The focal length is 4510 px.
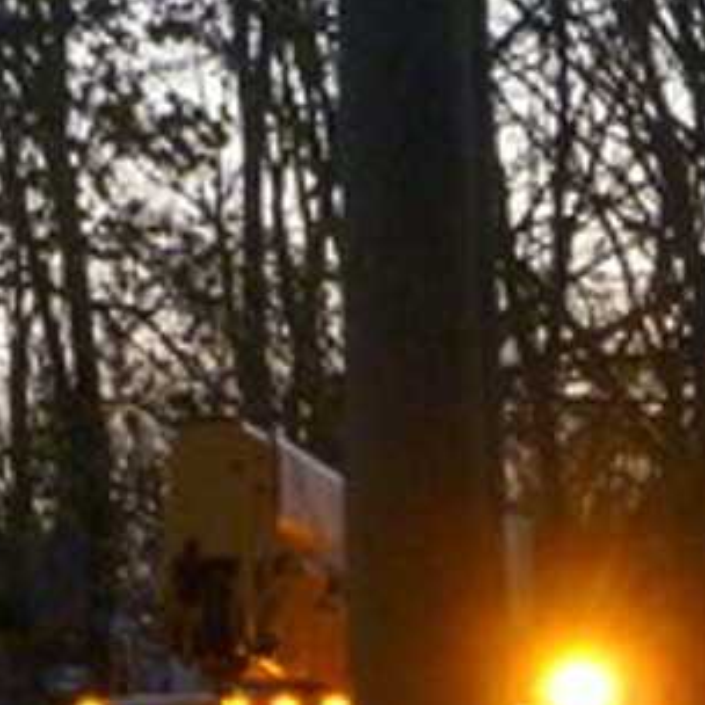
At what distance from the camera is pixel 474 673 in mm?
8427

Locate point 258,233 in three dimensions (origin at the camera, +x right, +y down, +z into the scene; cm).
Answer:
(-76, -96, 3631)

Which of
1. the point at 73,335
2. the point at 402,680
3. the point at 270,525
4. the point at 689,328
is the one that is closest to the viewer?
the point at 402,680

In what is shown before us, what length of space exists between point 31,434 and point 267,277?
168 inches

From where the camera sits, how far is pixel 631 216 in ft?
107

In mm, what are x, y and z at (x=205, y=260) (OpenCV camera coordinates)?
(-1184, -737, 36291)

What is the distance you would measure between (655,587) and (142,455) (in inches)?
243

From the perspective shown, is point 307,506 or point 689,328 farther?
point 689,328

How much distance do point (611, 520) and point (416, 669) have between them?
1015 inches

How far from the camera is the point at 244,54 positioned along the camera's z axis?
34.6 meters

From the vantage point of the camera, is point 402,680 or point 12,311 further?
point 12,311

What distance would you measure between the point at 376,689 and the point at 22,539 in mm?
32827

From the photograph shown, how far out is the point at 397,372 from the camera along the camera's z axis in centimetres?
858

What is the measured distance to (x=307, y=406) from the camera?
114ft

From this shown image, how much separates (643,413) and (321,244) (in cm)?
359

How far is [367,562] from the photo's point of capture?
8478 mm

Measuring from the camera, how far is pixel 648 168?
32.4 m

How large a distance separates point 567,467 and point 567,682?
1382cm

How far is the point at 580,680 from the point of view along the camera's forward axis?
19436 millimetres

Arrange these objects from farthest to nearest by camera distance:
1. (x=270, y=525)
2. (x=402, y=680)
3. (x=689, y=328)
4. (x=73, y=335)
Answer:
(x=73, y=335)
(x=689, y=328)
(x=270, y=525)
(x=402, y=680)

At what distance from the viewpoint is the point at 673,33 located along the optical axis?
31.9 metres

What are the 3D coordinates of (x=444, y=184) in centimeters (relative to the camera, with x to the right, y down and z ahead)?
(18, -32, 869)

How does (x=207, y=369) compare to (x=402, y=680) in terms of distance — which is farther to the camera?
(x=207, y=369)
